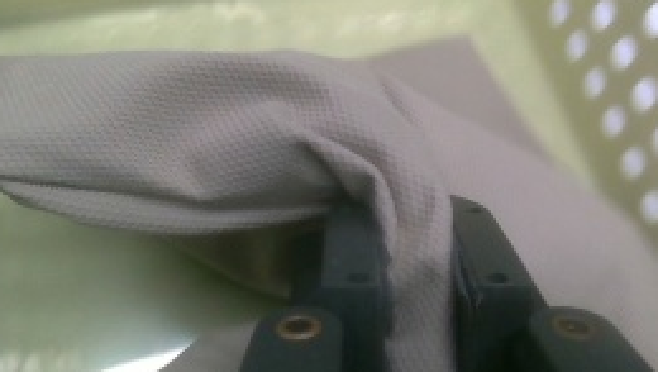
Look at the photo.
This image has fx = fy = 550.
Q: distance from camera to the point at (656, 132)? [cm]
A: Roughly 15.5 centimeters.
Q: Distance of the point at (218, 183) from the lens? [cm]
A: Approximately 8.3 centimeters.
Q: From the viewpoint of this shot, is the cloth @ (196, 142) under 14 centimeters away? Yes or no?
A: Yes.
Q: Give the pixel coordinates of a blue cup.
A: This photo doesn't show any blue cup.
